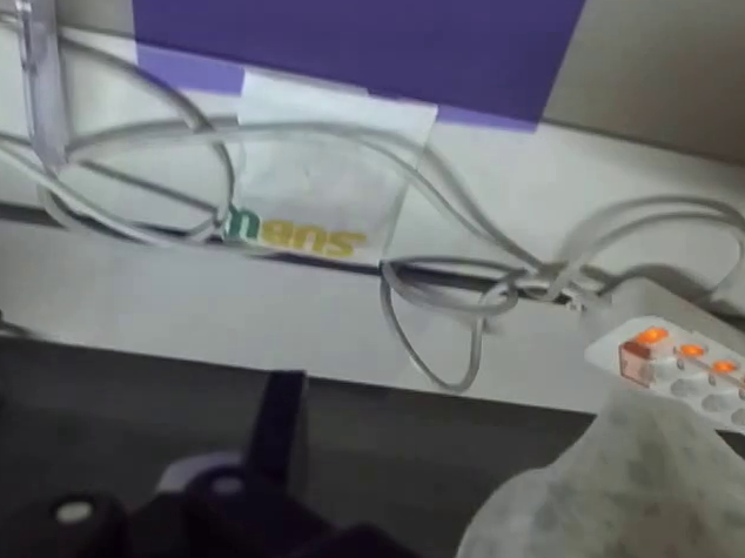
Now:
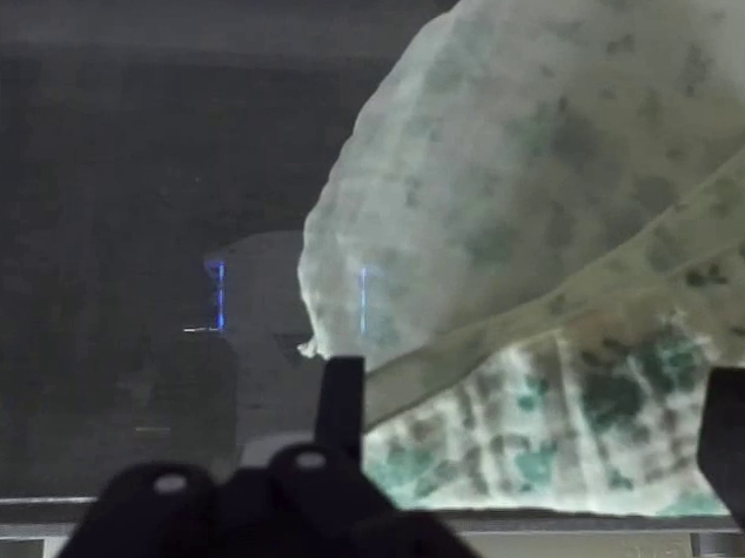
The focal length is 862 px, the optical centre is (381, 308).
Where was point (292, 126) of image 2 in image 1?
[311, 505]
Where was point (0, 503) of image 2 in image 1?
out of view
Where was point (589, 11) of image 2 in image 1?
[630, 487]
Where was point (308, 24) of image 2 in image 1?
[329, 422]
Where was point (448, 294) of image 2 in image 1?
out of view
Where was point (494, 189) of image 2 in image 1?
out of view
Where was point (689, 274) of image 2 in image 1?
out of view
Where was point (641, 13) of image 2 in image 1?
[659, 490]
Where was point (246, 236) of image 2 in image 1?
out of view
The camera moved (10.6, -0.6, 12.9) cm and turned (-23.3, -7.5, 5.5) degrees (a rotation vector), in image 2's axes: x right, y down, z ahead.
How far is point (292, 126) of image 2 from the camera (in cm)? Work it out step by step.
Match in image 1: (311, 505)
Lens distortion: small
With the camera's turn undone = (311, 505) rotated by (23.3, 7.5, -5.5) degrees = (428, 150)
Shift in x = 428 - 292 = 136 px
Pixels from centre = 428 - 381 = 47 px
Depth = (focal length * move right - pixels from centre * move ahead) / shift = (862 * 10.6 - 47 * 12.9) / 136 = (9137.2 - 606.3) / 136 = 8530.9 / 136 = 62.7 cm
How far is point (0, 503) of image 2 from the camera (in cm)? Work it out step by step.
Match in image 1: out of view, so can't triangulate
Depth ~ 55.2 cm
